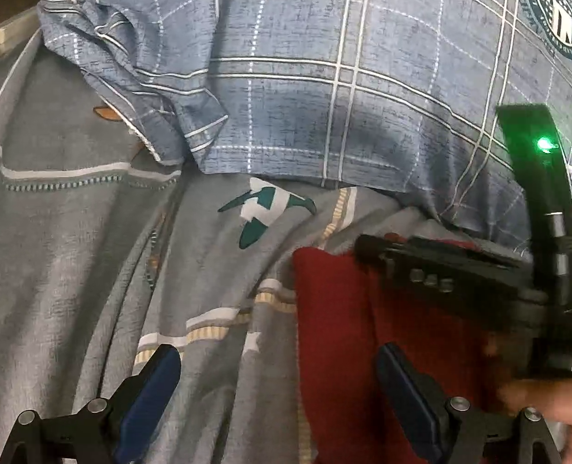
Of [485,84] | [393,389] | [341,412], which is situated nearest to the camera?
[393,389]

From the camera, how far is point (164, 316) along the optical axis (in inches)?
5.87

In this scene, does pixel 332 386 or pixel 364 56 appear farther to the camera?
pixel 364 56

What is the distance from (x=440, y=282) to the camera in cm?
10.4

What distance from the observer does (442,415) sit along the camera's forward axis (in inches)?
2.29

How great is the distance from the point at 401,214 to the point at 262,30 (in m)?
0.21

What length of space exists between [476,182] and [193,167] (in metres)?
0.28

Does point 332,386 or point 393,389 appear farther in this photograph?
point 332,386

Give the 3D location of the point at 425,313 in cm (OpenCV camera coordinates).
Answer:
(7.2, 4.0, 13.0)

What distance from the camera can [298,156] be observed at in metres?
0.26

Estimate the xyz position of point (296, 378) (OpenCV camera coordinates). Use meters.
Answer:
(0.006, 0.080, 0.141)

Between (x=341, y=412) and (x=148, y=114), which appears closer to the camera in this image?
(x=341, y=412)

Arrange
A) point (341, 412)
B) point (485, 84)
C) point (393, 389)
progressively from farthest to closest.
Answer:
point (485, 84) > point (341, 412) > point (393, 389)

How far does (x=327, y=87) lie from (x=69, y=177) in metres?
0.20

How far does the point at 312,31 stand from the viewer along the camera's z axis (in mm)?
192

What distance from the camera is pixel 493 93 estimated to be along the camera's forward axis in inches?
7.62

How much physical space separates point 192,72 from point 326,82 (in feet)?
0.35

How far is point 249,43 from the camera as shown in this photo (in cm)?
20.1

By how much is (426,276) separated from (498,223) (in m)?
0.25

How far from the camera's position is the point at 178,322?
0.493 feet

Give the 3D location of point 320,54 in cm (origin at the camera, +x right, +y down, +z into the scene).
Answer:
(2.9, -14.6, 19.9)

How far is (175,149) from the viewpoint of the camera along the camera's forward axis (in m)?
0.23

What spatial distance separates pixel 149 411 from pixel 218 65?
24.7 centimetres
